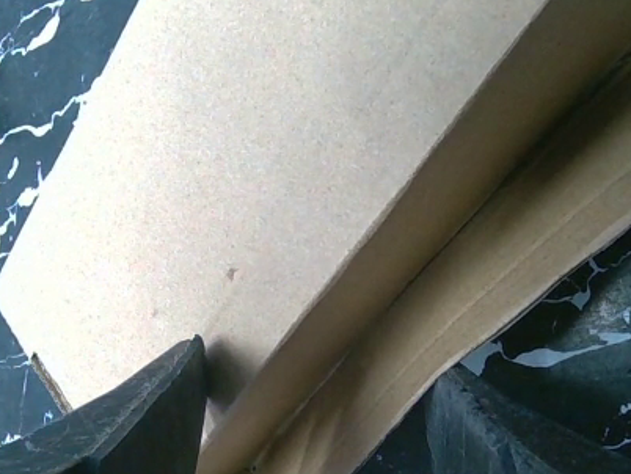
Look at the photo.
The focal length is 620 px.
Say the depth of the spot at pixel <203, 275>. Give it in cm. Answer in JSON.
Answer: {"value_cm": 14.7}
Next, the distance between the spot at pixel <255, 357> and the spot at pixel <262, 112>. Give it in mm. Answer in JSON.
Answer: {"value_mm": 54}
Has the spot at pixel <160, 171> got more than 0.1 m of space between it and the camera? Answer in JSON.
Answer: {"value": true}
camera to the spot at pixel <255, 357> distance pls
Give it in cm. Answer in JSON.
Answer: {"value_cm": 13.6}
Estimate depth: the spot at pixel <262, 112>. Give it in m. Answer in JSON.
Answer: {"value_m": 0.140}
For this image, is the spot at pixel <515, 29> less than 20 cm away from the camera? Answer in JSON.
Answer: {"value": true}
